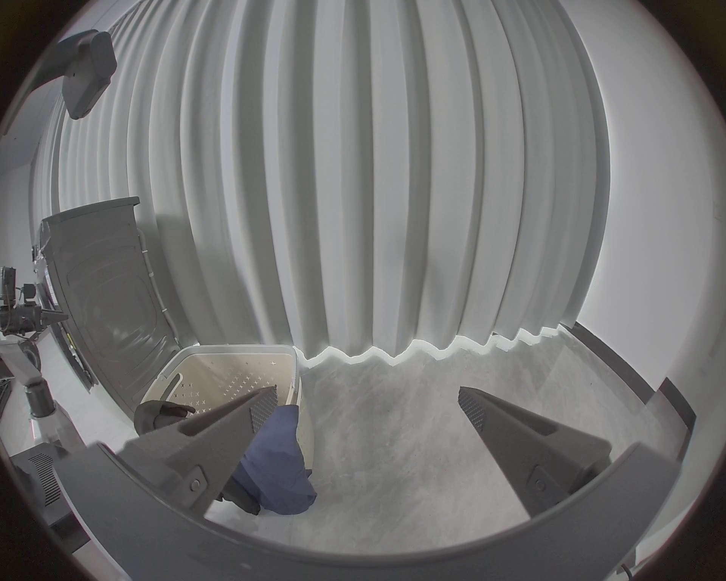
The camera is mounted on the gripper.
Query: How far is the spot at (349, 155) from me, looking through this camera?
Result: 55.6 centimetres
Query: Calculate the distance from the spot at (223, 315) to the spot at (402, 159).
Result: 95.8 centimetres
Query: Which would the camera see as farther away: the spot at (503, 393) or the spot at (474, 160)?
Result: the spot at (503, 393)
Query: Work out whether the spot at (223, 315) or the spot at (286, 382) is the more distant one.
Result: the spot at (223, 315)
